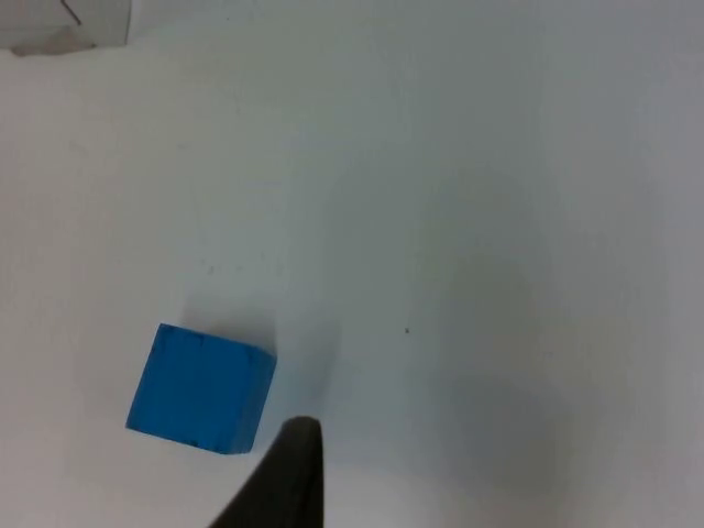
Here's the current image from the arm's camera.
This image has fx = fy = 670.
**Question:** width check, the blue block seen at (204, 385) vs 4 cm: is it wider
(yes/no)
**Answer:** Yes.

